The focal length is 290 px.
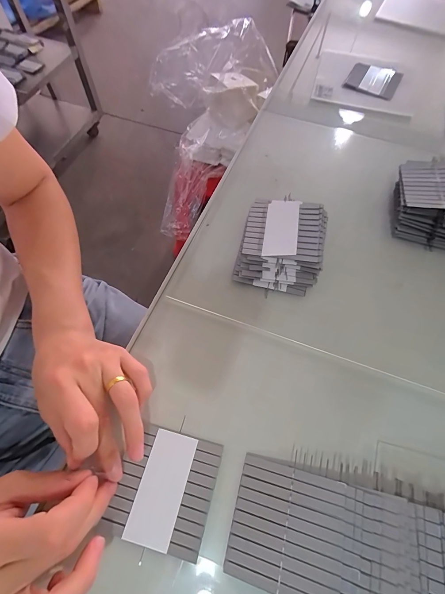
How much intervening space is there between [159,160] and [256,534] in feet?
5.419

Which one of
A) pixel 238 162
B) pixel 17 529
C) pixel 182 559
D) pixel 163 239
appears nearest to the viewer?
pixel 17 529

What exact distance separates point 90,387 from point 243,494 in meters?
0.147

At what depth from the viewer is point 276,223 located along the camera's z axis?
0.327 metres

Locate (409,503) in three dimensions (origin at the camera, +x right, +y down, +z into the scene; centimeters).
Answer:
(13.5, 14.9, 21.2)

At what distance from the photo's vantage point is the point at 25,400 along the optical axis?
1.068 feet

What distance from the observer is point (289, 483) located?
231mm

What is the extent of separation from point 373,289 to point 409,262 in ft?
0.184

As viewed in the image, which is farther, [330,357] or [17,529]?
[330,357]

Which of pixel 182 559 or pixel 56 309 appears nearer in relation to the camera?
pixel 182 559

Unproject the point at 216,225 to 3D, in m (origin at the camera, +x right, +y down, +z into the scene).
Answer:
(-0.007, -0.087, 0.358)

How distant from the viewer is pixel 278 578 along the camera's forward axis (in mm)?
205

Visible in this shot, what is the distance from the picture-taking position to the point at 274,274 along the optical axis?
1.020ft

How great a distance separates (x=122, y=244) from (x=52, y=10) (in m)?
1.912

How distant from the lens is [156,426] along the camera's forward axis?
0.835ft

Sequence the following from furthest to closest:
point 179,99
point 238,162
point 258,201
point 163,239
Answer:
1. point 163,239
2. point 179,99
3. point 238,162
4. point 258,201

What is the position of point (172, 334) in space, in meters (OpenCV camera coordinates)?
(-0.050, 0.038, 0.296)

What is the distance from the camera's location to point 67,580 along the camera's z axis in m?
0.176

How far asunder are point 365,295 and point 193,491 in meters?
0.268

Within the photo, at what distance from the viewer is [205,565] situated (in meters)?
0.212

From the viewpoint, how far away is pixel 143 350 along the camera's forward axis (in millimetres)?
287

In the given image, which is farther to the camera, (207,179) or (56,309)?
(207,179)

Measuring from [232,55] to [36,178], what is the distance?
0.611m
